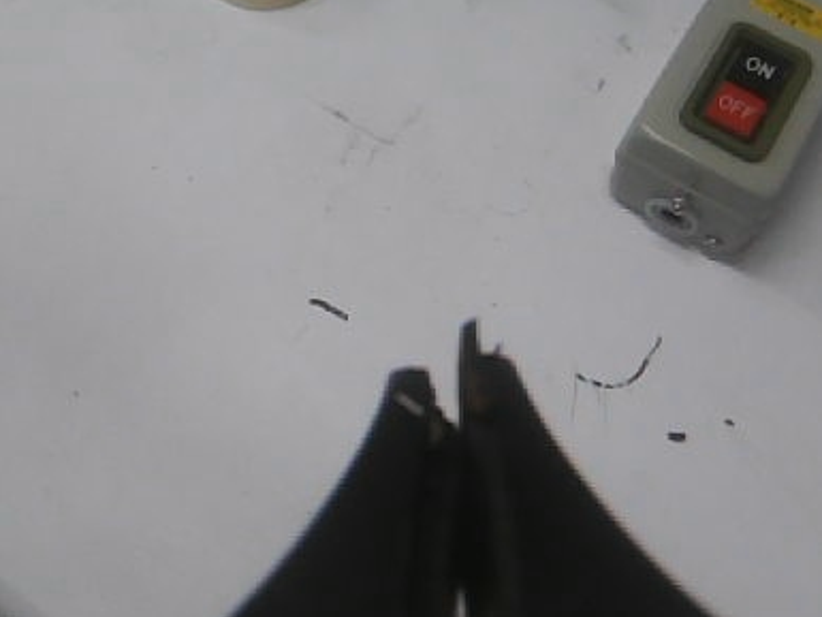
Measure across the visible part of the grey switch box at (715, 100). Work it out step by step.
Actual size ≈ 5.4 cm
Edges: (663, 73), (804, 145)
Apparent size = sqrt((804 - 663)^2 + (145 - 73)^2) = 158 px
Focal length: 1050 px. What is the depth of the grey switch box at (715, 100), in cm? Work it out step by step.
Distance = focal length * actual size / apparent size = 1050 * 5.4 / 158 = 35.9 cm
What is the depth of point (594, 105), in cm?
42.7
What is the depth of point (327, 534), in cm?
8.0
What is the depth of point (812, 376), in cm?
37.9
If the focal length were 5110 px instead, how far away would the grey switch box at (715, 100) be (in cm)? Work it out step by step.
Distance = focal length * actual size / apparent size = 5110 * 5.4 / 158 = 174.6 cm
